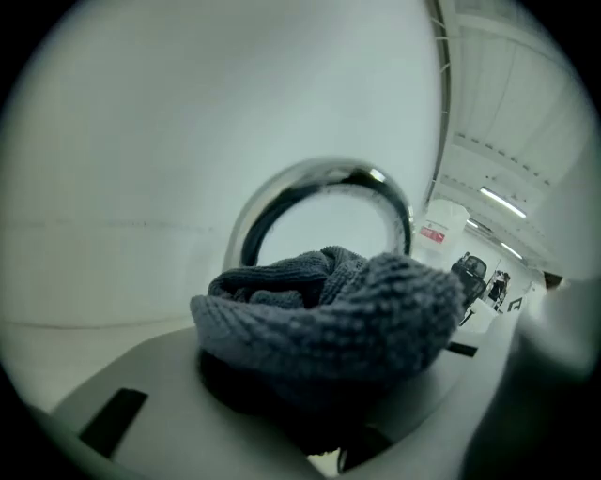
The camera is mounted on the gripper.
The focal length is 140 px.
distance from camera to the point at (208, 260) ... 14 centimetres.
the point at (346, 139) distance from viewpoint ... 20 centimetres.
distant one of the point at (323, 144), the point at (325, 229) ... The point at (325, 229).
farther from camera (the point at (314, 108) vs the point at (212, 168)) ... The point at (314, 108).
